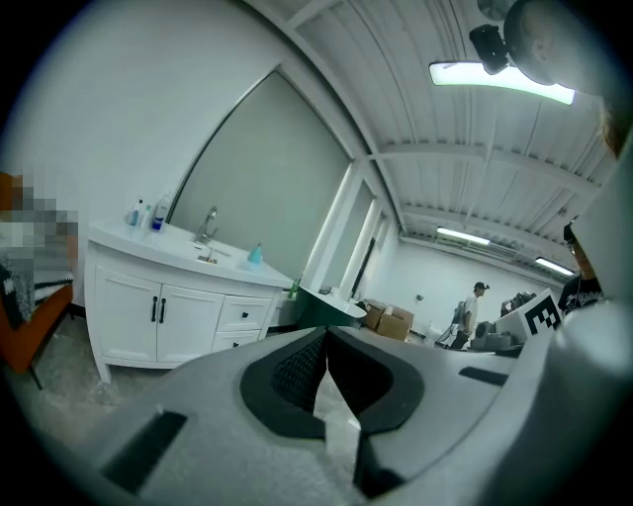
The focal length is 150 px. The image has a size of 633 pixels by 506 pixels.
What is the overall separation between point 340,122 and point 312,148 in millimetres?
530

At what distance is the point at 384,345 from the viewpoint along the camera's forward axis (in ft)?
0.24

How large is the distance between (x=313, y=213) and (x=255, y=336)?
146.9 cm

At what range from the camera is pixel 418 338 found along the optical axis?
10.133ft

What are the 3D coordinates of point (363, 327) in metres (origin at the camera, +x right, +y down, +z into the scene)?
(0.928, 1.603, 2.899)

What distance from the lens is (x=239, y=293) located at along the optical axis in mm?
706

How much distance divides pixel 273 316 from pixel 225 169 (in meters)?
1.49

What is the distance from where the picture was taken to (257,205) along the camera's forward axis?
1.30 metres

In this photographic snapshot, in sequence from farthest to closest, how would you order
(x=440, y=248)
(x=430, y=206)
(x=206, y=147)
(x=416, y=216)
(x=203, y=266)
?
(x=440, y=248)
(x=416, y=216)
(x=430, y=206)
(x=206, y=147)
(x=203, y=266)

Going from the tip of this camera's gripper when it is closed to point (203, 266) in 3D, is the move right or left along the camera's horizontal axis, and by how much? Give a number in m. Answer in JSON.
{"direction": "left", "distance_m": 0.485}

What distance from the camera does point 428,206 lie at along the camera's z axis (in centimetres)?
278.7

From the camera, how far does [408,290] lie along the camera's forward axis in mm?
3914

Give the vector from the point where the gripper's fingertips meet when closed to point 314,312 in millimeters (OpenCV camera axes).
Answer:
(-62, 537, 1278)

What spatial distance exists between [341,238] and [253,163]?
5.511 feet

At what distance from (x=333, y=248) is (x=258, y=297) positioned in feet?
4.53

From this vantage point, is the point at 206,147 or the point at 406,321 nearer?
the point at 206,147

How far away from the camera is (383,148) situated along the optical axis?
73.74 inches

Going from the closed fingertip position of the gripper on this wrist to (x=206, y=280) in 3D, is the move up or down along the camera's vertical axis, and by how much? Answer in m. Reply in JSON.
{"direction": "down", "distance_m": 0.071}

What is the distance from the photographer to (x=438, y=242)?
11.931 feet

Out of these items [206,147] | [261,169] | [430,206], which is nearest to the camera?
[206,147]

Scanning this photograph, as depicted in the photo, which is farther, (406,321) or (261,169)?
(406,321)

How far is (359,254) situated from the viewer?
2.75 metres

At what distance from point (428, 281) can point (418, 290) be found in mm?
384

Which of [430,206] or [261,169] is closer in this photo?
[261,169]

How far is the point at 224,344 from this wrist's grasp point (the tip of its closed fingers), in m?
0.93

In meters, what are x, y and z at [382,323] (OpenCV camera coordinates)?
(1.266, 1.451, 2.725)

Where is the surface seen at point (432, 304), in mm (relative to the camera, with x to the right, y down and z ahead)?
(3145, 1474, 3454)
